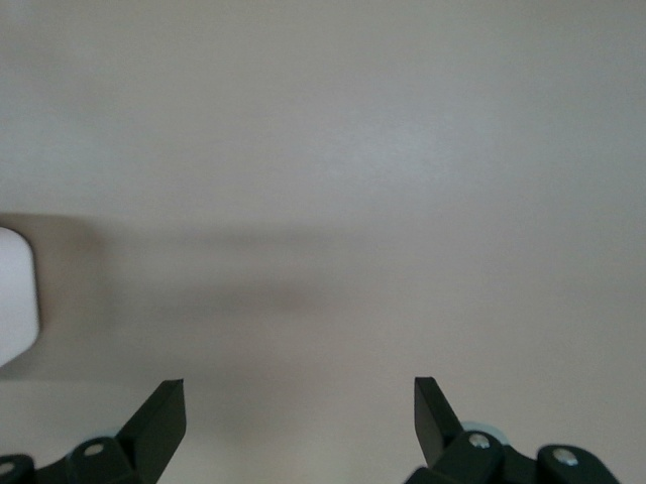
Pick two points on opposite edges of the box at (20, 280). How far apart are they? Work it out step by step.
Physical size ≈ 17.1 cm
Endpoints: (20, 235), (20, 355)
Size in pixels = 355 - 235 = 120 px
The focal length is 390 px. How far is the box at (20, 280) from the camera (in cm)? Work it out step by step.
Depth = focal length × physical size / size in pixels = 390 × 17.1 / 120 = 55.6 cm
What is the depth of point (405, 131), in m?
0.544
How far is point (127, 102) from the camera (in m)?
0.548
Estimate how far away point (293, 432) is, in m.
0.615
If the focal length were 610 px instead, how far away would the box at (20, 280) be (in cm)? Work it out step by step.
Depth = focal length × physical size / size in pixels = 610 × 17.1 / 120 = 86.9 cm
